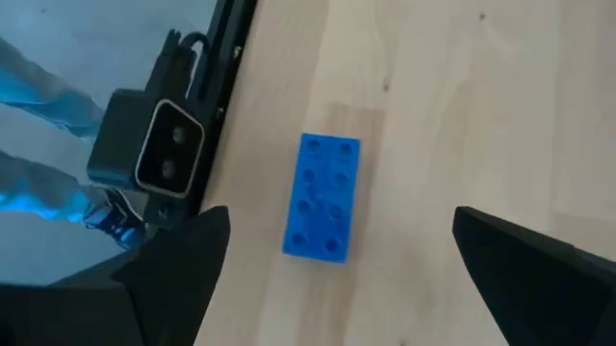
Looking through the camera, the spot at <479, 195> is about seventeen centimetres away.
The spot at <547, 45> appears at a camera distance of nineteen centimetres.
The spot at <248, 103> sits nineteen centimetres from the camera.
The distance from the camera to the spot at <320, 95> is nineteen centimetres.
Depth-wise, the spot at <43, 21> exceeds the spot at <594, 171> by five centimetres.
